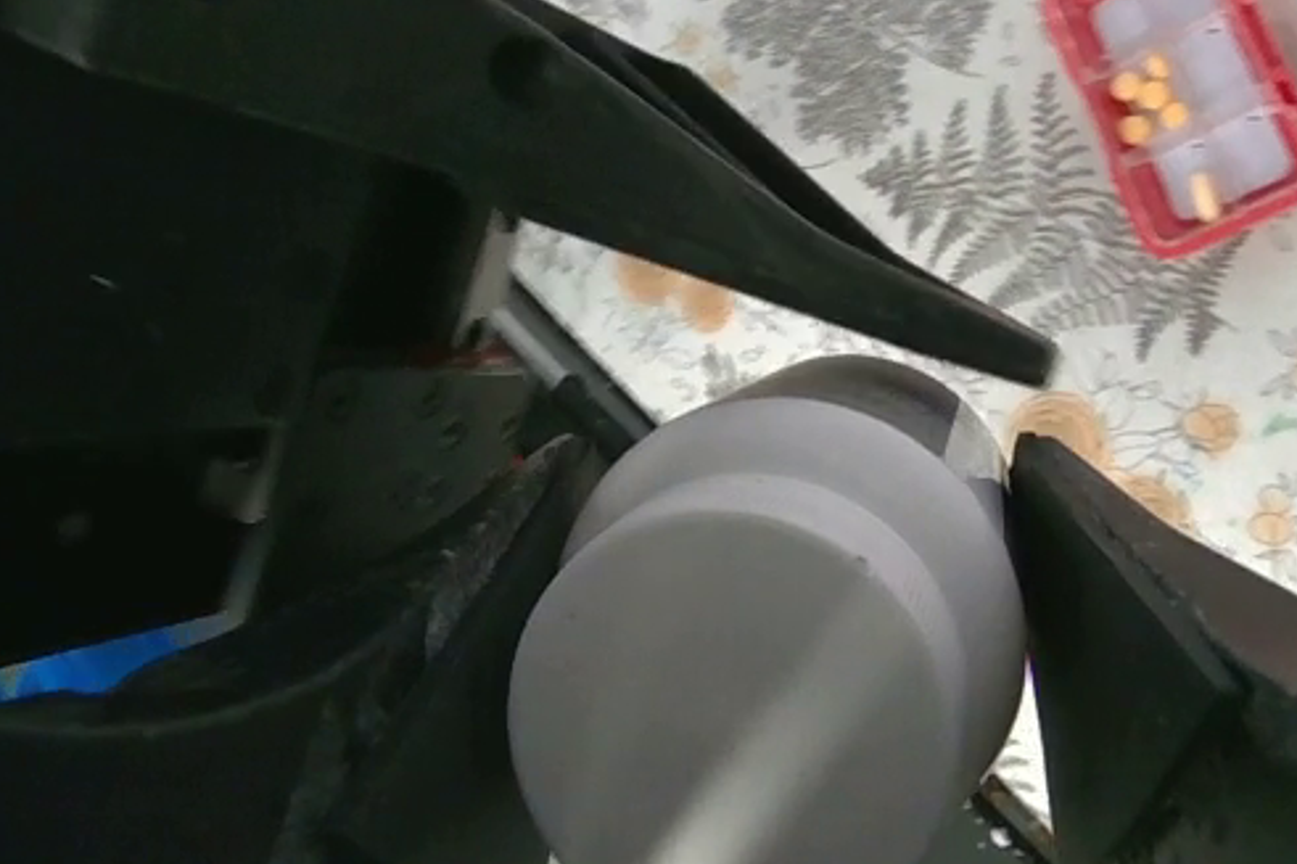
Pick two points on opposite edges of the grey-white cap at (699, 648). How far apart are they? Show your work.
Real span ≈ 4.7 cm
Endpoints: (516, 648), (1026, 648)
Span in the image = 1026 − 516 = 510 px
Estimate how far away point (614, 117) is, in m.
0.125
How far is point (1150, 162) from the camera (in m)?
0.405
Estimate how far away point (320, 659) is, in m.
0.076
